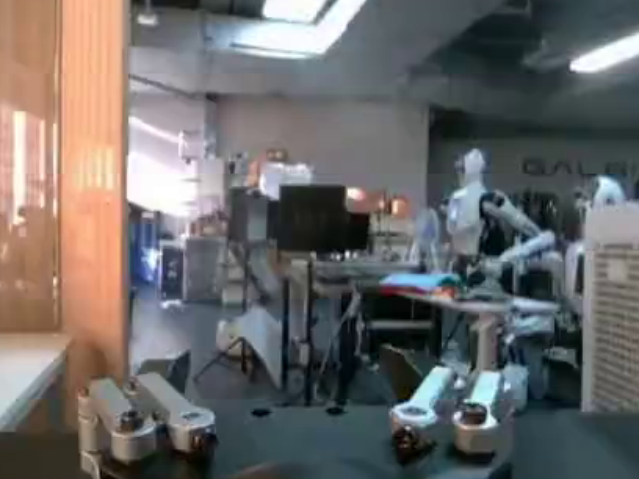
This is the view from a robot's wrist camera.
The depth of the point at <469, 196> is 11 feet.
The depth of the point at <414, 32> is 18 feet.
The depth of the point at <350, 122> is 24 feet.
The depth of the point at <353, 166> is 24 feet.
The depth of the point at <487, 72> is 24 feet.
